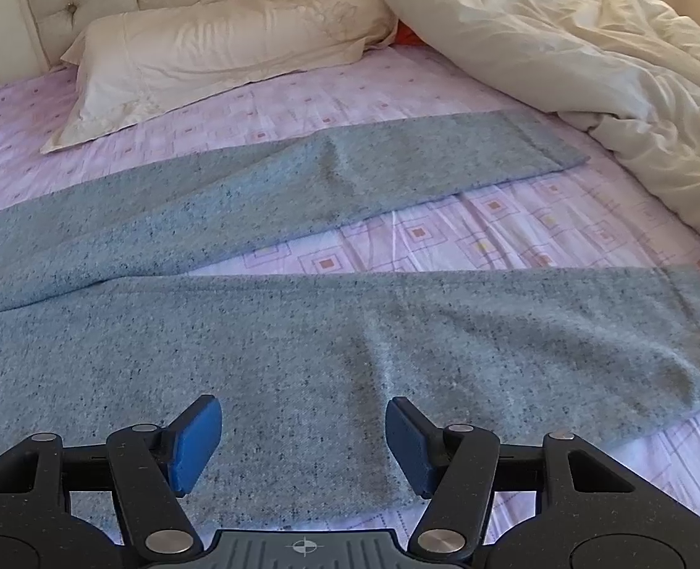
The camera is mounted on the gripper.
I'd like to know the distance between pixel column 400, row 318 and pixel column 143, row 183. (Unit: mm) A rough figure will do. Going straight from pixel column 400, row 318 to pixel column 143, row 183 covers 320 millimetres.
What's the spatial distance between pixel column 476, row 395 and pixel column 148, row 155? (Unit: mm) A rough figure will do. The segment joining pixel column 476, row 395 and pixel column 148, row 155 has a length of 470 millimetres.
Distance of pixel column 481, row 485 from the lens? (Unit: mm) A rough figure will do. The picture puts pixel column 481, row 485 at a depth of 72 millimetres.
Which of these two is further from the camera: pixel column 143, row 183, pixel column 322, row 478? When pixel column 143, row 183 and pixel column 322, row 478 are compared by camera distance, the farther is pixel column 143, row 183.
